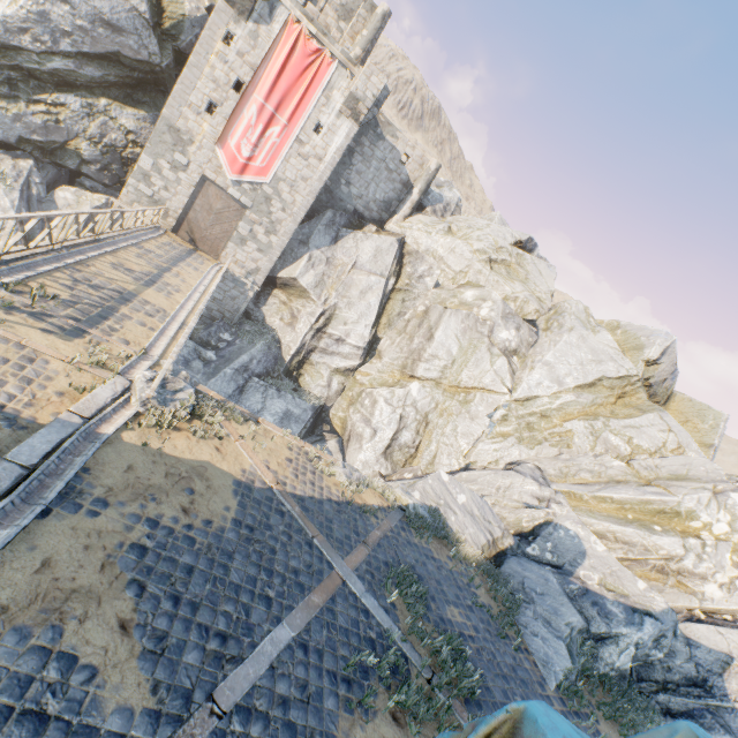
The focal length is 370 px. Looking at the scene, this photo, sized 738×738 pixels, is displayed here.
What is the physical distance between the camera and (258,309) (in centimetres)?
2575

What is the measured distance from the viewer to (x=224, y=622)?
5.05 m

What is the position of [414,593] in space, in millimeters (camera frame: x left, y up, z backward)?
(-966, -4756, -7824)

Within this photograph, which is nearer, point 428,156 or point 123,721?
point 123,721

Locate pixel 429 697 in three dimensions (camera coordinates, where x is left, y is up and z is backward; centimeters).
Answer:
(-98, -531, -597)

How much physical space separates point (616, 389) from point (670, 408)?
21.5ft

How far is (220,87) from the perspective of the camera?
2036 centimetres

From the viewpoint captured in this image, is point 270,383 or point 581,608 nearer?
point 581,608

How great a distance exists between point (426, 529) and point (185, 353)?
18478 millimetres

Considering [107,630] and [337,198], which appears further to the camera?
[337,198]

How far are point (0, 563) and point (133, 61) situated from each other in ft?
85.6

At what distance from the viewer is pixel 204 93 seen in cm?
2030

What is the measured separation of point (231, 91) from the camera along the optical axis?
20.5m

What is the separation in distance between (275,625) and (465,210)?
6863 centimetres

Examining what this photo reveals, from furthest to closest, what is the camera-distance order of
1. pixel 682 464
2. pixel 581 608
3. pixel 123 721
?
pixel 682 464
pixel 581 608
pixel 123 721

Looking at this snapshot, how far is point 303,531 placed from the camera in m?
7.56

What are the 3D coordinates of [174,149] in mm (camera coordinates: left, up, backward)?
(11025, 12464, -20938)

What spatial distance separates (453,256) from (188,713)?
88.4 ft

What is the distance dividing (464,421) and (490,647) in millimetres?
13095

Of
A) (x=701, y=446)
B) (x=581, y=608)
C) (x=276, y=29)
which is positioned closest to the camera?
(x=581, y=608)

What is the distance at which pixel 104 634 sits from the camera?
412cm

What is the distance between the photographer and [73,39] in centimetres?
1830

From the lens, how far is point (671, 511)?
13953 millimetres
